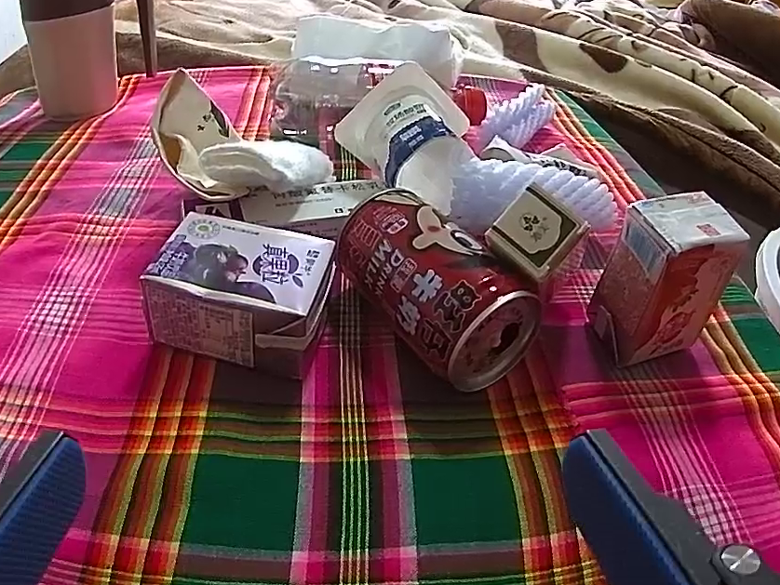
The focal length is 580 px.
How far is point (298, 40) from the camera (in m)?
0.435
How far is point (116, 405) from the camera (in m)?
0.217
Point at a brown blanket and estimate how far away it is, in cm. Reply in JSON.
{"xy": [751, 106], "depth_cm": 66.8}
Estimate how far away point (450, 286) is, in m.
0.207
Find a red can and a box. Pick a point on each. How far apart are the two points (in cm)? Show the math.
Red can: pixel (451, 299), depth ≈ 20.5 cm
Box: pixel (679, 248), depth ≈ 18.9 cm
Difference across the image ≈ 9.1 cm
Depth difference = 20.5 − 18.9 = 1.6 cm
Total distance = √(difference across the image² + depth difference²) = √(9.1² + 1.6²) = 9.2 cm
